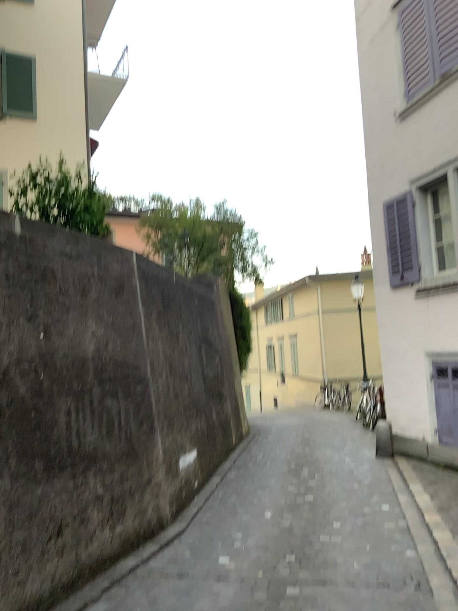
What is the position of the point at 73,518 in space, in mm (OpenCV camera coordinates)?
(-1121, 1538, 3650)

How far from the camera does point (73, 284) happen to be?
4172 millimetres

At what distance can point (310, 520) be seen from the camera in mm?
4832

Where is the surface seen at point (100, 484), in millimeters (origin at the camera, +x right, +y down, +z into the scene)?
(-1030, 1435, 4035)

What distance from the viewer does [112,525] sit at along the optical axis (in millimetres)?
4074

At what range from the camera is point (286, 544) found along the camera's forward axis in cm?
429

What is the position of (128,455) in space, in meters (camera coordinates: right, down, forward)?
(-0.91, 1.37, 4.57)

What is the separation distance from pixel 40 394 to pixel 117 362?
3.60ft

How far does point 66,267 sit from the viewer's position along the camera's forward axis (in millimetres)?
4113

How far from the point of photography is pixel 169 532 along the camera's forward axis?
4.74 meters

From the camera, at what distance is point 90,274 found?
4406 millimetres

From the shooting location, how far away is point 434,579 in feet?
11.8

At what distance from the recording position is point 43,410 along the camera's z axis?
354 centimetres

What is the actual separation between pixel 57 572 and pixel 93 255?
246 cm
